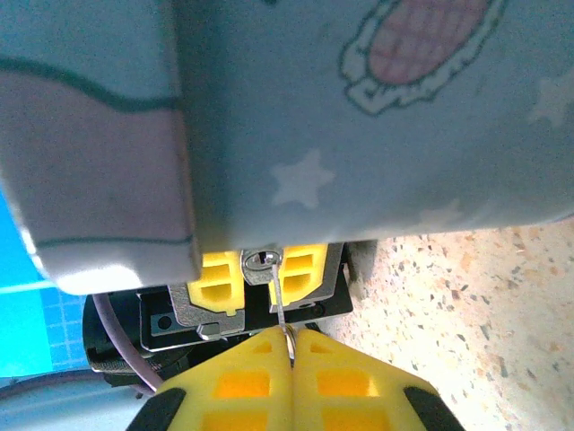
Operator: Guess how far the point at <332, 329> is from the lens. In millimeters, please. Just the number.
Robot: 219
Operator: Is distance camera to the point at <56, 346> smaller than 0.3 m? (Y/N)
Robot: N
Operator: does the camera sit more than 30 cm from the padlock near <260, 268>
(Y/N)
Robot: N
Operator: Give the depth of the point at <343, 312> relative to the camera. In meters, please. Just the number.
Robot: 0.159
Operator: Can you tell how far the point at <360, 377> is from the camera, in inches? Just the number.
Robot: 2.8
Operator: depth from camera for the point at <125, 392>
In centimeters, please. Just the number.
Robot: 25.0
